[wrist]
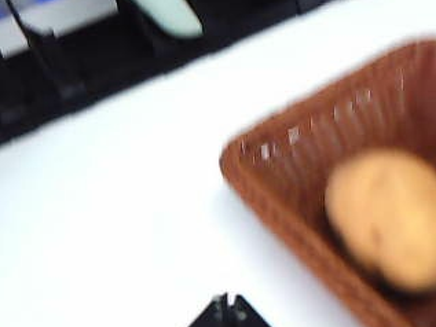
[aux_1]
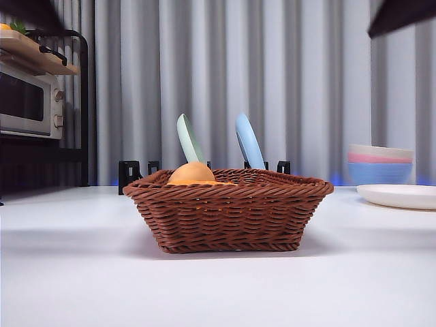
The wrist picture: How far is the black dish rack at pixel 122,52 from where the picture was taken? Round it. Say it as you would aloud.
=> fifty-eight centimetres
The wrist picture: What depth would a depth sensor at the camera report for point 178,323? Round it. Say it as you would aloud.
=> thirty-eight centimetres
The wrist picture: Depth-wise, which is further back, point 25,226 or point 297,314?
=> point 25,226
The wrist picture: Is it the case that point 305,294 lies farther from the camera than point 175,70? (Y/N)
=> N
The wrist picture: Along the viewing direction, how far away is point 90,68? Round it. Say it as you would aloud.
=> fifty-seven centimetres
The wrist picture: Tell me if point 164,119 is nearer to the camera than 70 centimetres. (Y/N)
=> Y
